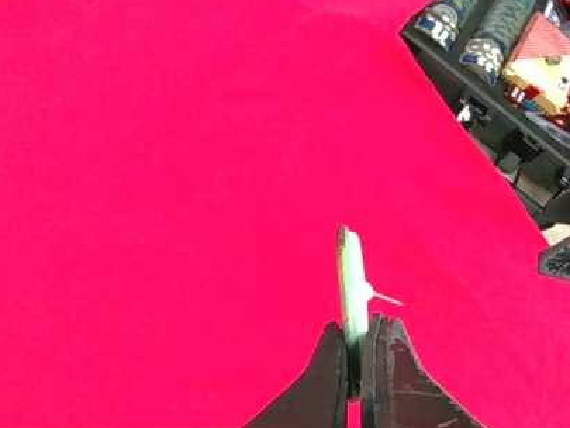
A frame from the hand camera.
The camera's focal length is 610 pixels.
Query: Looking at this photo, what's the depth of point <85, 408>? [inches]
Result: 14.8
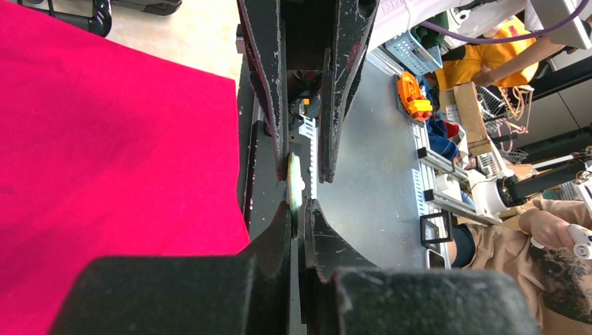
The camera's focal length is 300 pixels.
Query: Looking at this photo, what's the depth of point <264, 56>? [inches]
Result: 5.3
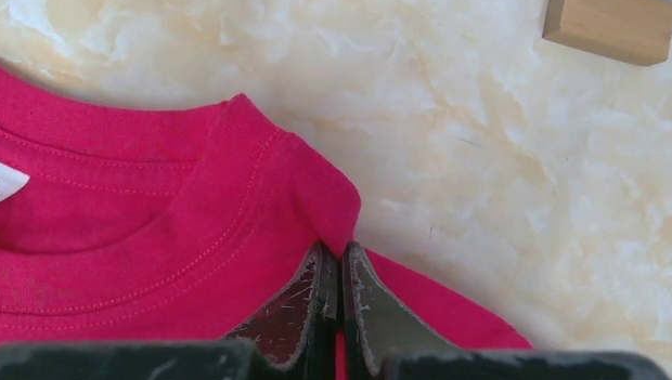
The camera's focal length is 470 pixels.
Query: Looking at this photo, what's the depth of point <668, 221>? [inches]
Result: 7.9
